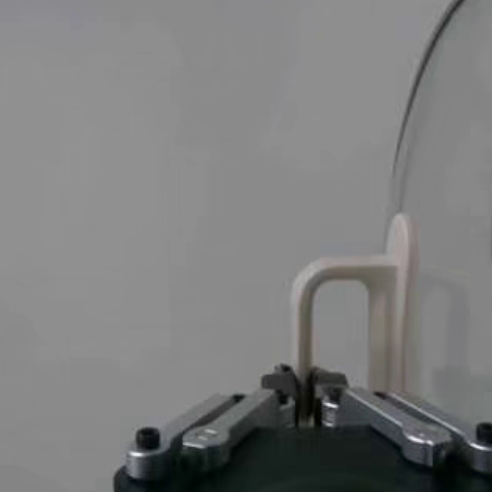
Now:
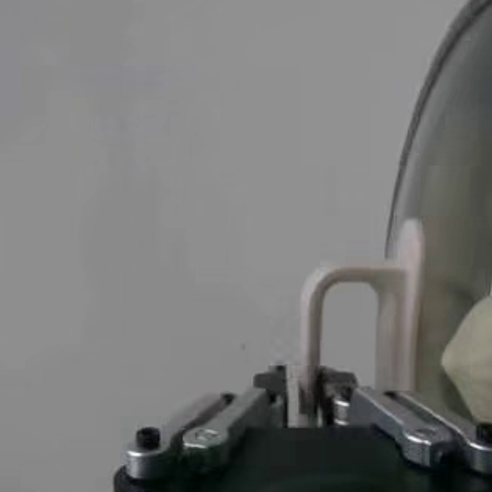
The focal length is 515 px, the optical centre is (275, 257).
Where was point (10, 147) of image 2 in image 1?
[116, 1]
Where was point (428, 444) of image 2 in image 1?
on the gripper
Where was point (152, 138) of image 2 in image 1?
[260, 2]
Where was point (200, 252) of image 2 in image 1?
[297, 124]
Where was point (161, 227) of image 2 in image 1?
[261, 95]
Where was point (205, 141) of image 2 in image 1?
[313, 10]
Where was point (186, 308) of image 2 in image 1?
[278, 180]
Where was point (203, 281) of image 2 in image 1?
[298, 155]
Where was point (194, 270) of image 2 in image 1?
[289, 142]
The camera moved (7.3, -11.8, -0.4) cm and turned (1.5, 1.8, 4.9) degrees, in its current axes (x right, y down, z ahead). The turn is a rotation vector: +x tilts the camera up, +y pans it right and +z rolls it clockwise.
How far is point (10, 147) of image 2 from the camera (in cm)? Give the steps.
Match in image 1: (116, 1)
Lens distortion: small
With the camera's turn undone = (116, 1) rotated by (-1.5, -1.8, -4.9) degrees = (79, 30)
Shift in y = 30 - 147 = -117 px
Pixels from centre = 30 - 257 = -227 px
Depth = (focal length * move down - pixels from centre * move ahead) / shift = (515 * (-11.8) - (-227) * (-0.4)) / (-117) = (-6077 - 90.8) / (-117) = -6167.8 / (-117) = 52.7 cm
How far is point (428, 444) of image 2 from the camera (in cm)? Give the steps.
Match in image 1: it moves with the camera, so can't triangulate
Estimated depth ~ 15.2 cm
